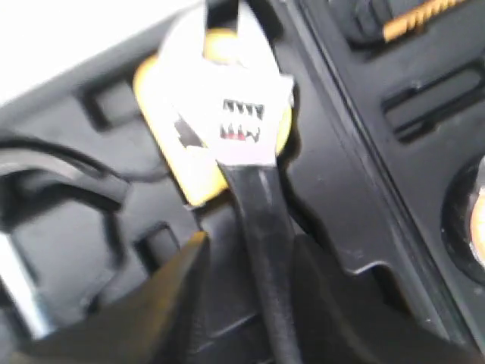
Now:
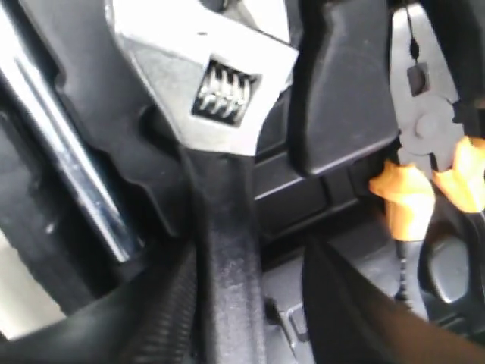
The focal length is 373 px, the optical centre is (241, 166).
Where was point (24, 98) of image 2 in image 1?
[12, 295]
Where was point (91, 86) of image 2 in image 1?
[52, 284]
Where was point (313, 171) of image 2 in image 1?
[212, 336]
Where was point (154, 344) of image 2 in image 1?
on the gripper
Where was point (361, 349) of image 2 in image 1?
on the gripper
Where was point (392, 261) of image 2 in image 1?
out of view
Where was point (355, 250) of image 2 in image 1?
out of view
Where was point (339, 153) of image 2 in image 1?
[230, 320]
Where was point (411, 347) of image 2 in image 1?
on the gripper
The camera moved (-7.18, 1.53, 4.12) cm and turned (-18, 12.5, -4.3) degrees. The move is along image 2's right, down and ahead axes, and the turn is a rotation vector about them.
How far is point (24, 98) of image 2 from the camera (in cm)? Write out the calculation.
Same point in image 1: (12, 295)
Lens distortion: small
With the camera's turn undone = (12, 295) rotated by (18, -12.5, 4.3) degrees = (-108, 162)
Shift in x = -108 − 24 = -132 px
Pixels from centre = -108 − 241 = -349 px
Depth = (focal length × move right − pixels from centre × move ahead) ÷ shift = (373 × (-7.18) − (-349) × 4.12) ÷ (-132) = (-2678.14 − (-1437.88)) ÷ (-132) = -1240.26 ÷ (-132) = 9.4 cm
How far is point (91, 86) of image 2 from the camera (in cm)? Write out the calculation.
Same point in image 1: (52, 284)
Lens distortion: small
With the camera's turn undone = (52, 284) rotated by (18, -12.5, 4.3) degrees = (-58, 152)
Shift in x = -58 − 91 = -149 px
Pixels from centre = -58 − 241 = -299 px
Depth = (focal length × move right − pixels from centre × move ahead) ÷ shift = (373 × (-7.18) − (-299) × 4.12) ÷ (-149) = (-2678.14 − (-1231.88)) ÷ (-149) = -1446.26 ÷ (-149) = 9.7 cm
